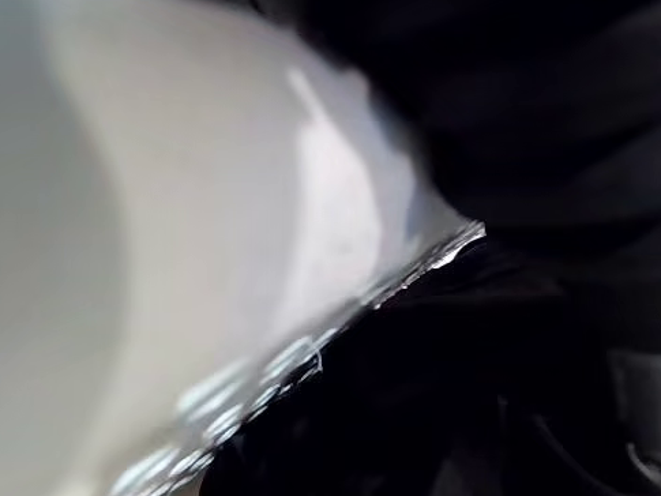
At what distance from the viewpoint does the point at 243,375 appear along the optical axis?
76 mm

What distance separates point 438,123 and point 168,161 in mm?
49

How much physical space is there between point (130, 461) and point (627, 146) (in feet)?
0.32

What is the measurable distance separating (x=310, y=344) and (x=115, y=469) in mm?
45

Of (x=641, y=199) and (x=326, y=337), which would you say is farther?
(x=326, y=337)

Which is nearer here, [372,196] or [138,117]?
[138,117]

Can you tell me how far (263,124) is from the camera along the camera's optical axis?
61mm

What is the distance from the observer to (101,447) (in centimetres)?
5.7

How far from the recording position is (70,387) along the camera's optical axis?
4.7 centimetres

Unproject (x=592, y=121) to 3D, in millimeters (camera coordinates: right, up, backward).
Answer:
(40, 19, -67)

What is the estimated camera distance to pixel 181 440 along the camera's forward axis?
77 millimetres

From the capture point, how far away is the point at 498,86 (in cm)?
6.8

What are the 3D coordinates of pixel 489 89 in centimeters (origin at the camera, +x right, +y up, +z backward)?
(2.5, 2.5, -6.9)

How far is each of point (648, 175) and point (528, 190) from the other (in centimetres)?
1.8

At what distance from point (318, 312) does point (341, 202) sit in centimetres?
2.4

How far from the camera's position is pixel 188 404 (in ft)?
0.22

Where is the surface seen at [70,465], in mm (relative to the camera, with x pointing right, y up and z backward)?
(-37, -30, -53)

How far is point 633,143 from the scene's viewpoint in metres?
0.07

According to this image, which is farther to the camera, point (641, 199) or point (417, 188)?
point (417, 188)

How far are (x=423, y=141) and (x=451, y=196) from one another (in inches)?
0.58

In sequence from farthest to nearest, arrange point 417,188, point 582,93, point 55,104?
point 417,188 → point 582,93 → point 55,104

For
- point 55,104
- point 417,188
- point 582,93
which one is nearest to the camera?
point 55,104

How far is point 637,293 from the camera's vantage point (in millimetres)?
85
